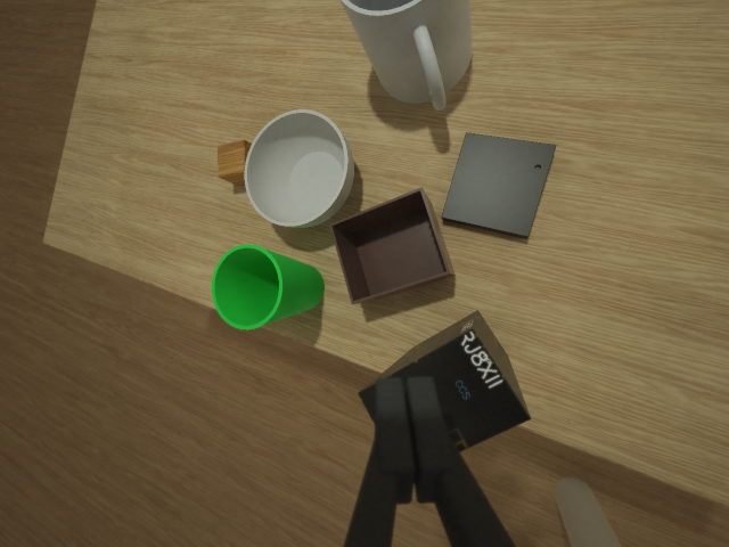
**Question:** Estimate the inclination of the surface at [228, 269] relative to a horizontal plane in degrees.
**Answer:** 84 deg

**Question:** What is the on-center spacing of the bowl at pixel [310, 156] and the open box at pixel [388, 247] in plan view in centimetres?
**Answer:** 11.3 cm

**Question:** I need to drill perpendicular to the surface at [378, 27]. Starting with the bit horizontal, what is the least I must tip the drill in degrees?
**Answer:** 0 deg

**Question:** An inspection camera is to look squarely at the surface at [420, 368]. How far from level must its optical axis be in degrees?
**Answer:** 89 deg

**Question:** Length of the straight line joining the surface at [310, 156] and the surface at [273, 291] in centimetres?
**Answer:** 14.1 cm

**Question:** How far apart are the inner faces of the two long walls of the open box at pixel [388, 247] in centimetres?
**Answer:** 6.6 cm

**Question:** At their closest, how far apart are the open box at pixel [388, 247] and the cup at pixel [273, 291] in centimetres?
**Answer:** 3.6 cm

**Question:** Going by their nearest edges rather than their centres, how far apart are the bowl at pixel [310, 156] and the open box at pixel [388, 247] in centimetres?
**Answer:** 1.1 cm

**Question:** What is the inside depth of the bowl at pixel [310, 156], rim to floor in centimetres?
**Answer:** 4.3 cm

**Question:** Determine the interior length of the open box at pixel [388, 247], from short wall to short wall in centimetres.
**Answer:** 7.9 cm

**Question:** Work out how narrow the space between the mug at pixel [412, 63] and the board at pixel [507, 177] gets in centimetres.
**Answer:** 2.9 cm

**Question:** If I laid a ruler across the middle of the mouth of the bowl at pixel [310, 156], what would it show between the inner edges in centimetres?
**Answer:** 9.8 cm

